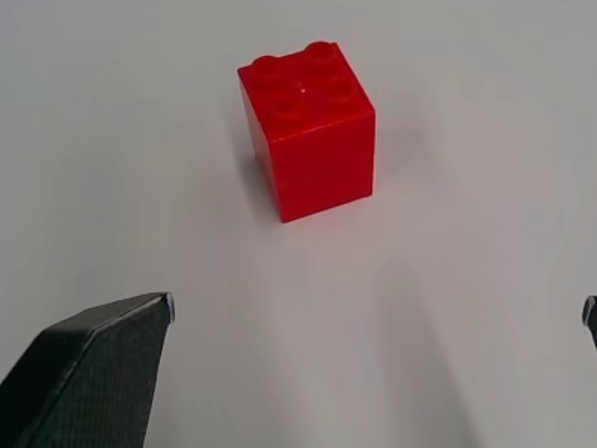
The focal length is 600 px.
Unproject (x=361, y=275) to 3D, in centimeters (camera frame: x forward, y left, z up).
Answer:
(17.4, -1.9, -1.5)

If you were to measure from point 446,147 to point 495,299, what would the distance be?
6.0 cm

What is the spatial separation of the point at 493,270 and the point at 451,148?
50 mm

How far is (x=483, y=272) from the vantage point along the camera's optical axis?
171 mm

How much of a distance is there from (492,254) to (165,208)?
104 mm

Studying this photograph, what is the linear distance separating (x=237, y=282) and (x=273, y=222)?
0.023 metres

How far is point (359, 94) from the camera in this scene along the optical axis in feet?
0.541

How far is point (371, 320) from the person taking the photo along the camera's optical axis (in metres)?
0.165

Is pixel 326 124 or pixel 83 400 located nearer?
pixel 83 400

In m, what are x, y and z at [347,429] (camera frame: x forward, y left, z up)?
(0.146, -0.012, -0.052)

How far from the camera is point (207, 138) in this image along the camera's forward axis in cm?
21.2

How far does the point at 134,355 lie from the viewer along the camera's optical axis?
0.281 feet

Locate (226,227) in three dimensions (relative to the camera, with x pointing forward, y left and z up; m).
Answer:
(0.190, 0.022, -0.001)

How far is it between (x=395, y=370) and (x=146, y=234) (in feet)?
0.290

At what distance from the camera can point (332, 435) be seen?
0.146m

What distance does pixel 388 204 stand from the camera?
0.619 ft

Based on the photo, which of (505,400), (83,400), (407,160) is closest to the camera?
(83,400)

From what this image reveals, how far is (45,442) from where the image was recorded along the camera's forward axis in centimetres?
6.0

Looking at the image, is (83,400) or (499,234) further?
(499,234)

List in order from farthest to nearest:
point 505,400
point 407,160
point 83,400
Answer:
point 407,160 > point 505,400 > point 83,400

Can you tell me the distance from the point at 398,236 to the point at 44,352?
127mm

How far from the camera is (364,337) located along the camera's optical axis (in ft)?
0.532
